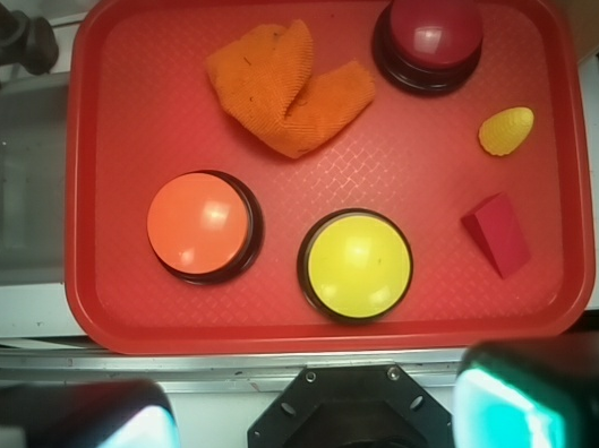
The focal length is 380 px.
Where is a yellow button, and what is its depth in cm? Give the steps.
Pixel: (354, 265)
Edges: (299, 265), (412, 265)
Apparent size = 412 - 299 = 113 px
Actual size ≈ 7.8 cm
Distance from the camera = focal length × actual size / apparent size = 380 × 7.8 / 113 = 26.2 cm
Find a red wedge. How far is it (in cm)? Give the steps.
Pixel: (498, 234)
Edges: (481, 249), (518, 222)
Apparent size = √((518 - 481)² + (249 - 222)²) = 46 px
Actual size ≈ 3.5 cm
Distance from the camera = focal length × actual size / apparent size = 380 × 3.5 / 46 = 28.9 cm
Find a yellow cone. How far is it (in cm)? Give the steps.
Pixel: (505, 130)
Edges: (481, 146), (533, 115)
Apparent size = √((533 - 481)² + (146 - 115)²) = 61 px
Actual size ≈ 4.2 cm
Distance from the camera = focal length × actual size / apparent size = 380 × 4.2 / 61 = 26.2 cm
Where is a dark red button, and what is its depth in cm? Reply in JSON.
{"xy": [434, 31], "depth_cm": 26.4}
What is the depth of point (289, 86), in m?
0.238
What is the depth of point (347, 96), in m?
0.272
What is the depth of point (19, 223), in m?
0.285
